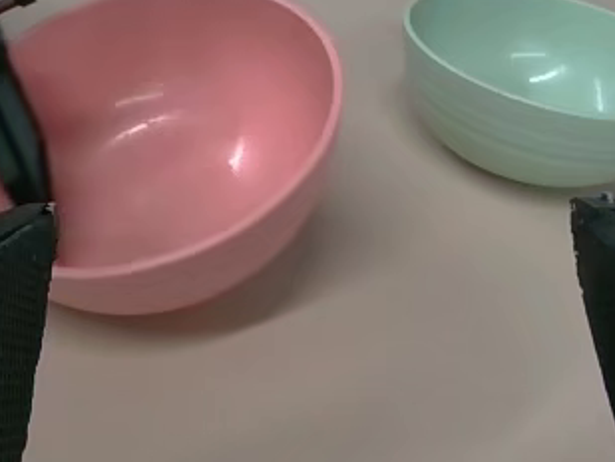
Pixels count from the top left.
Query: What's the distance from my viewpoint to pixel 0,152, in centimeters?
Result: 25.0
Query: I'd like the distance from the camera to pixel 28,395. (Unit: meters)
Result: 0.089
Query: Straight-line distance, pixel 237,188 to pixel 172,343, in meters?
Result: 0.071
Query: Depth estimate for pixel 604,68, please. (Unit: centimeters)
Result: 39.3
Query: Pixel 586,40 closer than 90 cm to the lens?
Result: Yes
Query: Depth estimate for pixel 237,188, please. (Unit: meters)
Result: 0.295
